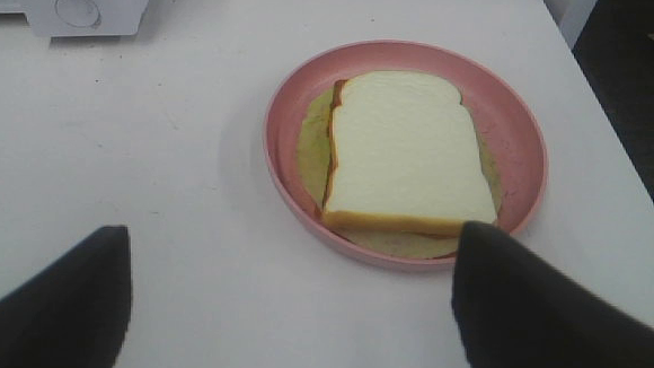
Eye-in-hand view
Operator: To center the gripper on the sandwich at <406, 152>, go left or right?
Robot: Pretty sure it's right.
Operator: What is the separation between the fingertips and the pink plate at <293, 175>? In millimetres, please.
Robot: About 297 millimetres from the pink plate at <293, 175>.
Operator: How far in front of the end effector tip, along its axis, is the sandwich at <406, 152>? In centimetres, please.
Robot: About 24.7 centimetres along the axis.
